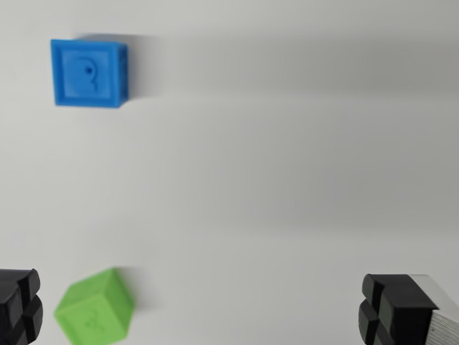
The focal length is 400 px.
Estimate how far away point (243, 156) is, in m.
0.414
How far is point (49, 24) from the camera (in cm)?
37.6
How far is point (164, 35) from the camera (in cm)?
38.0
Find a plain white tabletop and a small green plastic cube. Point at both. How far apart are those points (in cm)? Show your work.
Plain white tabletop: pixel (283, 182), depth ≈ 42.2 cm
Small green plastic cube: pixel (96, 310), depth ≈ 39.9 cm
Offset across the image ≈ 22.6 cm
Depth offset = 42.2 − 39.9 = 2.3 cm
Distance = √(offset across the image² + depth offset²) = √(22.6² + 2.3²) = 22.7 cm
